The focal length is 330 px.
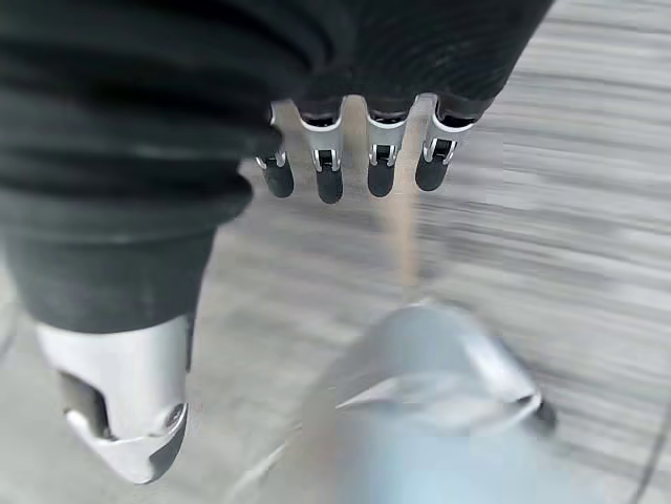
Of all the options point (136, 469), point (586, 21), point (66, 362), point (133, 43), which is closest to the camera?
point (133, 43)

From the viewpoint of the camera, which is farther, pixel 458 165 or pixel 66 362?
pixel 458 165

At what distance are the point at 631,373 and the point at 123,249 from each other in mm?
644

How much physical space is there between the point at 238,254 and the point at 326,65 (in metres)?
0.575

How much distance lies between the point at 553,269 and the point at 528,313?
0.077 m

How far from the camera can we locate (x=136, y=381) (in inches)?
2.67

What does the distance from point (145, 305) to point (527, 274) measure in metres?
0.570

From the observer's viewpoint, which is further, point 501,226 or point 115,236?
point 501,226

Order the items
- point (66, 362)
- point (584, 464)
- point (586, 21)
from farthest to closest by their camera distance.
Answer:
point (586, 21)
point (584, 464)
point (66, 362)

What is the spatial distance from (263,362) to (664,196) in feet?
2.211

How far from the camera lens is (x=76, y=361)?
0.202 ft

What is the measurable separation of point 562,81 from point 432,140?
22.97 inches

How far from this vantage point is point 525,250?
1.689 ft

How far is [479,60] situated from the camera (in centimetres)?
6.5

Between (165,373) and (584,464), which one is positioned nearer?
(165,373)

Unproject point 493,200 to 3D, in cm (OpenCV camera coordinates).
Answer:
(27.9, -11.0, 53.5)

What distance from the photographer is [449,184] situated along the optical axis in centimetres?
55.3

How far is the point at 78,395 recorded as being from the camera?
0.221ft

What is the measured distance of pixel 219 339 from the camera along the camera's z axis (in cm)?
60.1

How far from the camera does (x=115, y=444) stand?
0.077 m

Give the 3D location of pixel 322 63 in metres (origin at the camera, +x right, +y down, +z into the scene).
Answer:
(0.000, -0.039, 0.063)

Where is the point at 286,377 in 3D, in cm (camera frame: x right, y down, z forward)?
(-5.7, 18.6, 56.3)

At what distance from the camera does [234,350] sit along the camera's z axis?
1.942 feet
